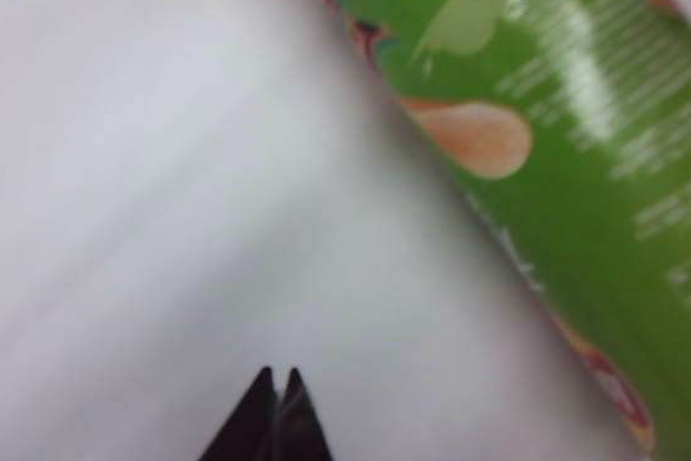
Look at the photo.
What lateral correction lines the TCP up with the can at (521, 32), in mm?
Estimate: 44 mm to the right.
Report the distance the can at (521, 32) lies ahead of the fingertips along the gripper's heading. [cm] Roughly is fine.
Close to 4 cm.
